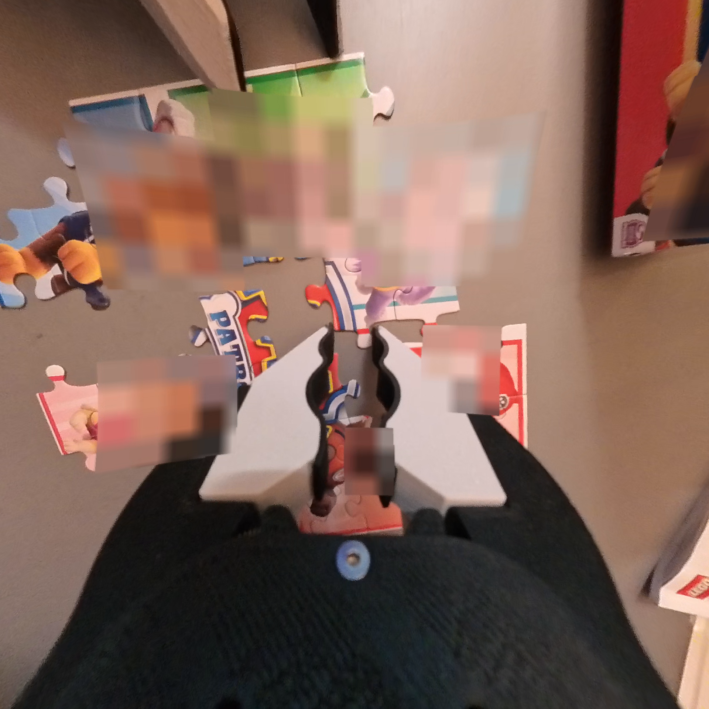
The depth at point (572, 246) is 14.8 cm.
Along the camera's viewing axis, point (80, 663) is 4.2 cm out.
In camera coordinates, point (70, 439) has a depth of 16.8 cm.
Relative to the camera, point (686, 639) is deeper than point (626, 300) by 5.5 cm.
Point (313, 575) lies at roughly 4.8 cm from the camera.
